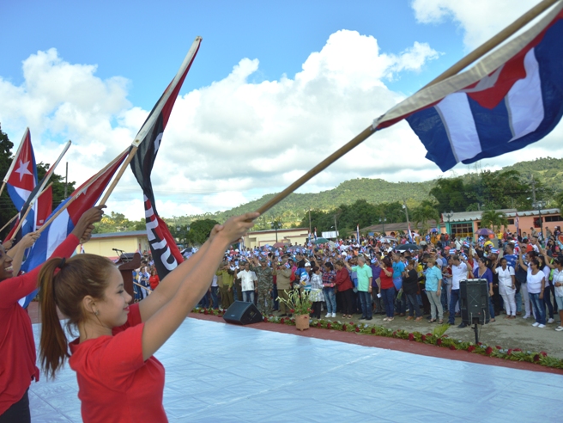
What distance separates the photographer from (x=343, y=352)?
7.86m

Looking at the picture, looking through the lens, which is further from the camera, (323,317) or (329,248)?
(329,248)

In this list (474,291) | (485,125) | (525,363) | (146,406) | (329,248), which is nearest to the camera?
(146,406)

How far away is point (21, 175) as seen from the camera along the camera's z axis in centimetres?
572

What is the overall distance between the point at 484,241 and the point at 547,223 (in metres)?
31.6

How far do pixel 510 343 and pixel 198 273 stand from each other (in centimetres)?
874

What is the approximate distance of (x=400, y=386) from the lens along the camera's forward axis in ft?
19.0

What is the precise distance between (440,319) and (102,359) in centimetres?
1056

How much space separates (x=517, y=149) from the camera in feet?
7.47

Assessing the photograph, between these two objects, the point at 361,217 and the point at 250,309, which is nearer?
the point at 250,309

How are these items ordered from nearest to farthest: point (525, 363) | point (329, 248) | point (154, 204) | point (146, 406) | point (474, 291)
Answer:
point (146, 406) < point (154, 204) < point (525, 363) < point (474, 291) < point (329, 248)

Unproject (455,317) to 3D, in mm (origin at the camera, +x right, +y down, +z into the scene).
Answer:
(4294, 2621, 11270)

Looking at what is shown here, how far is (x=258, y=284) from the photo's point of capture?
46.0ft

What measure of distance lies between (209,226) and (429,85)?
2441 inches

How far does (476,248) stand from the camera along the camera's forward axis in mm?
14645

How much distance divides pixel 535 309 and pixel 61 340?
10341mm

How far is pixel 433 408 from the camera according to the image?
4.94 m

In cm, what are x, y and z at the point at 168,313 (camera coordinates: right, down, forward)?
(-36, 32, 143)

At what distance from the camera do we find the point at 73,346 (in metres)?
1.65

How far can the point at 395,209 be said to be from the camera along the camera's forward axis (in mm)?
74231

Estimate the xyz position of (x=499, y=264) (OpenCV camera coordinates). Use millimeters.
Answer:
(5164, 1249, 10799)

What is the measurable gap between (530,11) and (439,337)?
752cm

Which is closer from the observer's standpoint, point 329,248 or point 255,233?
point 329,248
